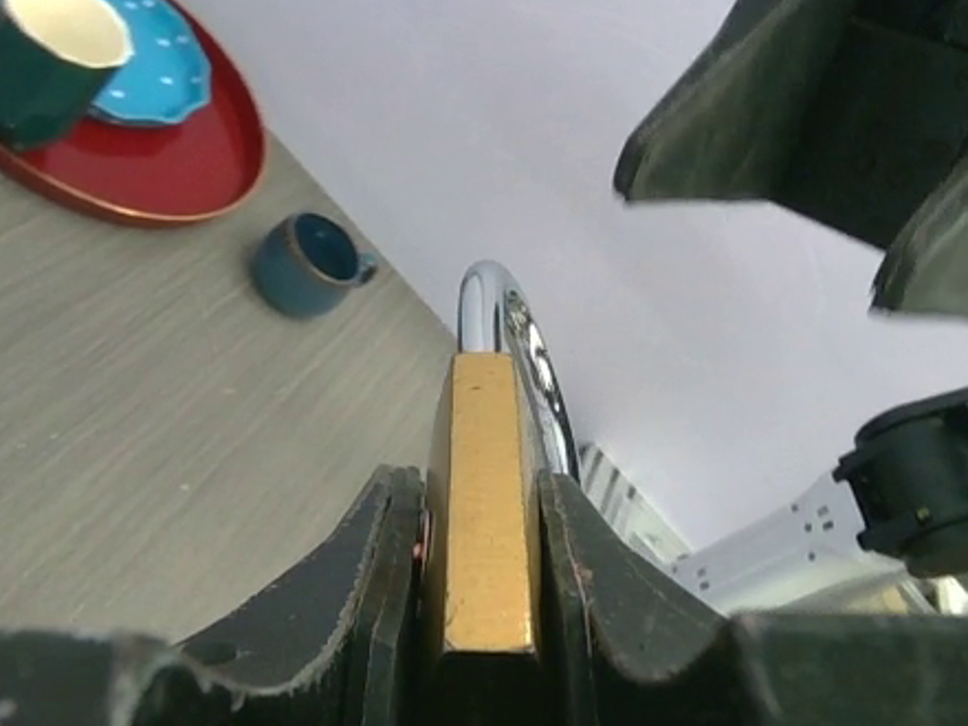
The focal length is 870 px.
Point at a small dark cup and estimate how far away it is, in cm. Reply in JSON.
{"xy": [306, 267], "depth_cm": 71.3}
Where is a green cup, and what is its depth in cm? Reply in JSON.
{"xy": [58, 38], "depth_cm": 56.4}
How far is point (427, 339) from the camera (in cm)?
88.6
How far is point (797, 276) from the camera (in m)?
0.826
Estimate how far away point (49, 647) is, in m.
0.034
